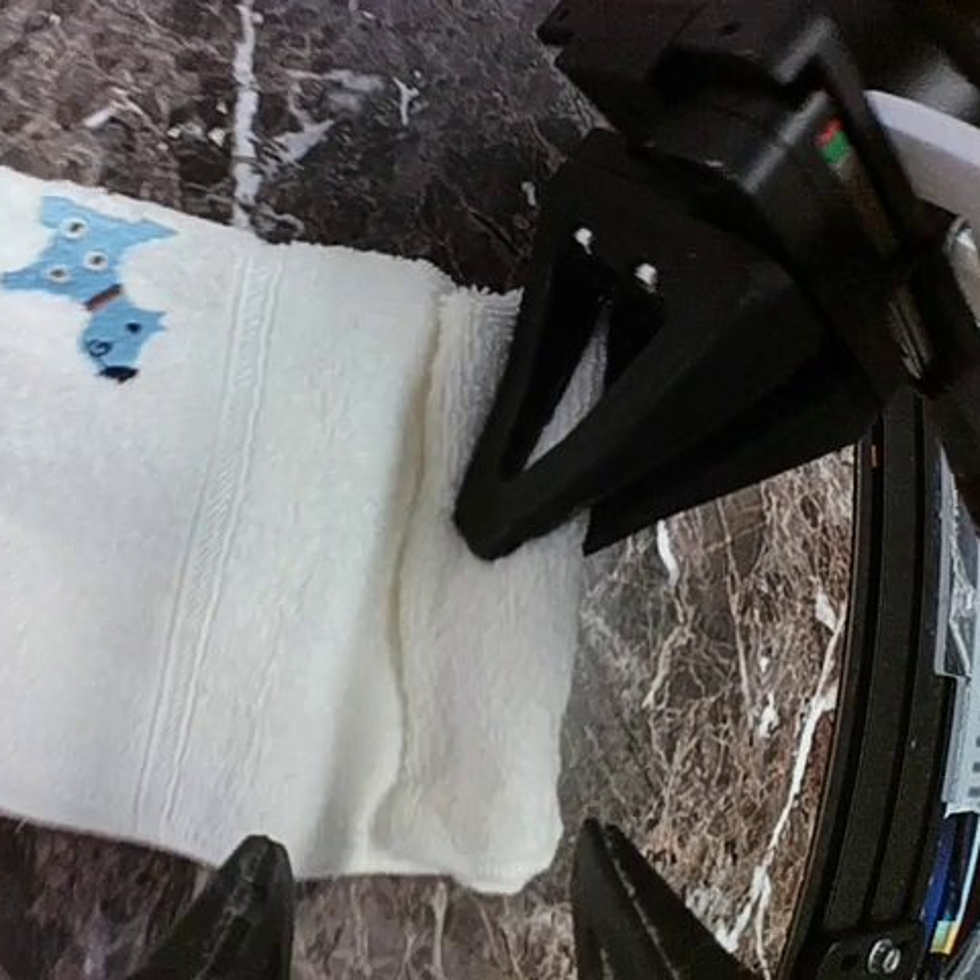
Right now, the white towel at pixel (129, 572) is 8cm from the gripper tips.
